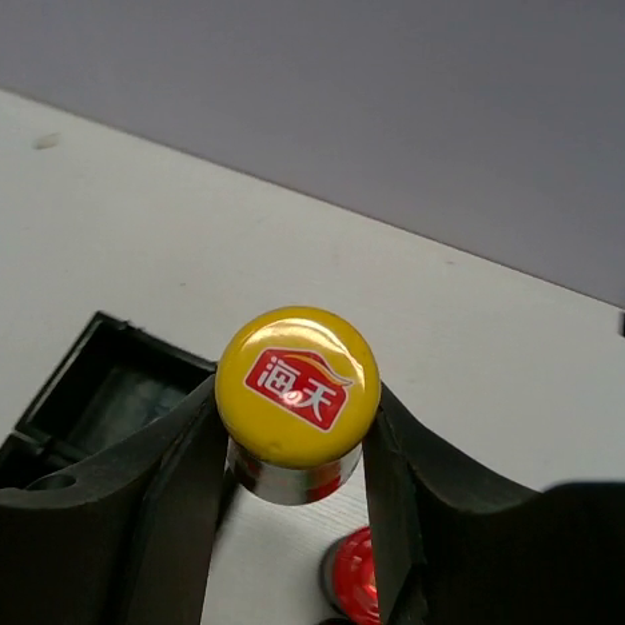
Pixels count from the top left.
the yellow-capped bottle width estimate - 3.1 cm.
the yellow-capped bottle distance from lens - 9.9 cm.
